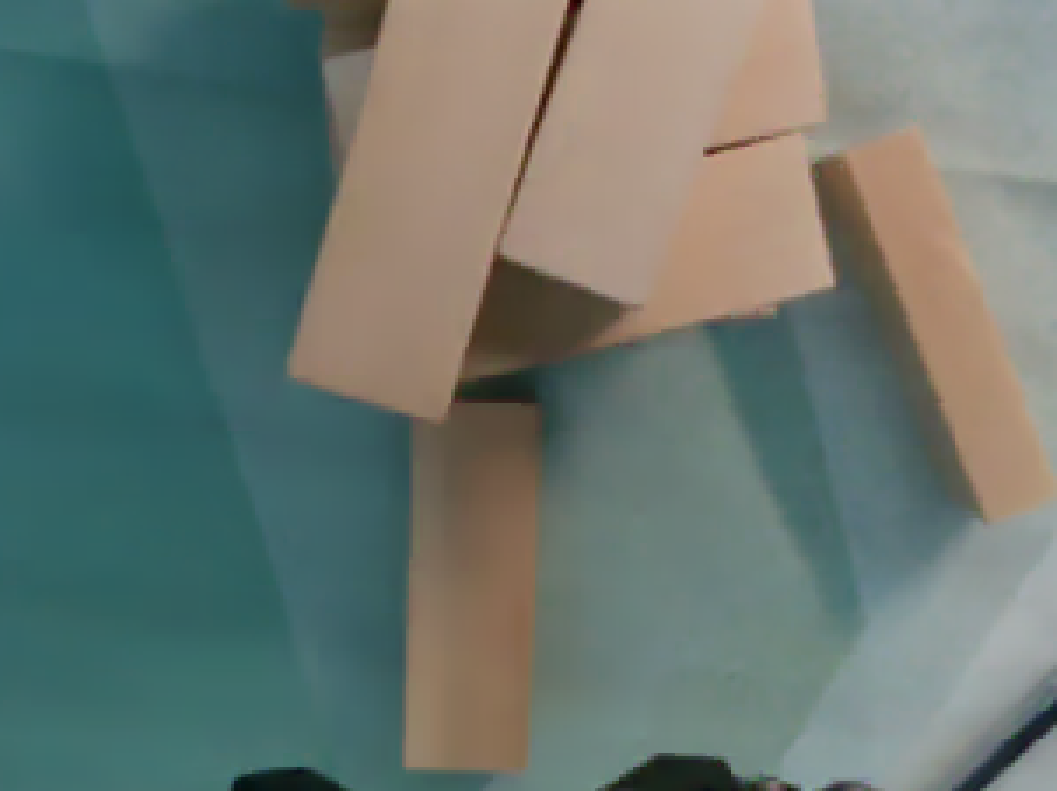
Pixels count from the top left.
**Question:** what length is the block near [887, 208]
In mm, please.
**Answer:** approximately 80 millimeters

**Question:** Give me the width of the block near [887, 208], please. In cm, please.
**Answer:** approximately 1.9 centimeters

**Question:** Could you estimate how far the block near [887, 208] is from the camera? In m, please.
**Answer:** approximately 0.311 meters

